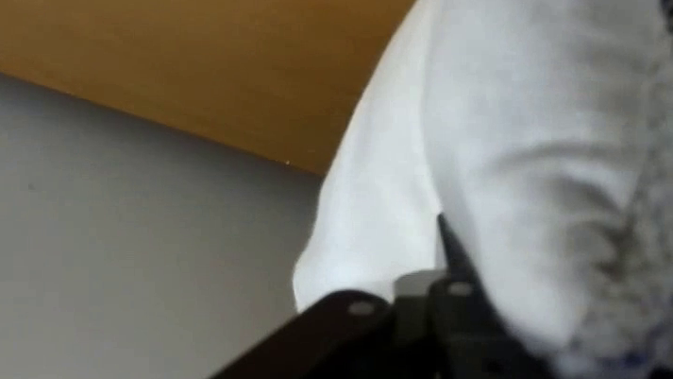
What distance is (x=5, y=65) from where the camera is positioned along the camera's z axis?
457mm

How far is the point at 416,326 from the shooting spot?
0.403ft

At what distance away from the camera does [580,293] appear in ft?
0.32

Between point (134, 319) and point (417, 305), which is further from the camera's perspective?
point (134, 319)

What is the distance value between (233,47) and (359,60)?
8.4 cm

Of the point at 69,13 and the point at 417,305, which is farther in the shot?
the point at 69,13

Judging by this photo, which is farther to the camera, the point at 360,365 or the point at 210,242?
the point at 210,242

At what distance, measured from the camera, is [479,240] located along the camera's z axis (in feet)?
0.36

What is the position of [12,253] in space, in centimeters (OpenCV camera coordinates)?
(-20.2, 4.0, 44.3)

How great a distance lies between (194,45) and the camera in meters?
0.45

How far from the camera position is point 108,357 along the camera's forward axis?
446mm

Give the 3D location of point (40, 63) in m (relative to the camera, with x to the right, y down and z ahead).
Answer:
(-0.192, -0.082, 0.457)

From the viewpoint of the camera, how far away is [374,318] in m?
0.12

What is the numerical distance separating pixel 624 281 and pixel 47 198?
0.43 meters

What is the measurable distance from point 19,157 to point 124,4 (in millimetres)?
127

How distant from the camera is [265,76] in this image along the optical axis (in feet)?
1.56

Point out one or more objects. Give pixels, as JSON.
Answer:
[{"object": "pillow", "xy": [531, 51]}]

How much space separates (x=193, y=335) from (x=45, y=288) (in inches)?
3.86
